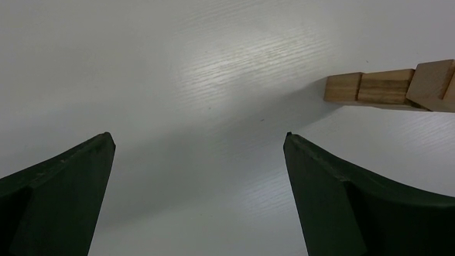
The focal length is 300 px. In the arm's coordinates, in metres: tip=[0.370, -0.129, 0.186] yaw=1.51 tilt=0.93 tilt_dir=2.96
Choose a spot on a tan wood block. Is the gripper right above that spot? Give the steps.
Tan wood block: pixel (432, 78)
Where the gripper would land: (177, 127)
Error right in the image ≈ 0.176 m
Error up in the image ≈ 0.038 m
Image right, in the arm's axes = (cos(yaw), sin(yaw)) = (cos(1.51), sin(1.51)) = (0.061, 0.998)
Image up, in the arm's axes = (-sin(yaw), cos(yaw)) = (-0.998, 0.061)
Move = error right × image right + error up × image up = 0.176 × (0.061, 0.998) + 0.038 × (-0.998, 0.061) = (-0.027, 0.178) m
Target = tip + move = (0.370, -0.129) + (-0.027, 0.178) = (0.343, 0.049) m
Length of the move = √((-0.027)² + 0.178²) = 0.180 m
Lined up (within 0.02 m)? 0.180 ≥ 0.02, so no
